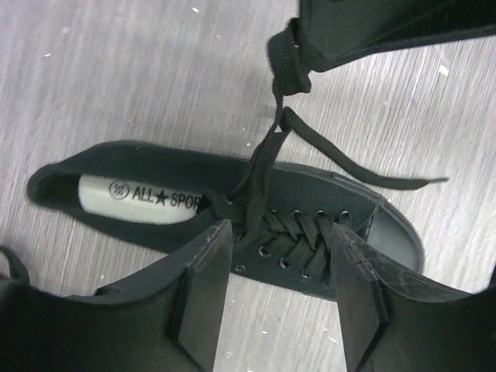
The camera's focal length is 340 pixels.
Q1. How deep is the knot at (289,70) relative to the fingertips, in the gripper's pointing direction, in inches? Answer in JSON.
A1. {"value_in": 1.3}

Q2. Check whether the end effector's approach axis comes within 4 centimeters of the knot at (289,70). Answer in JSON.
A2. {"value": false}

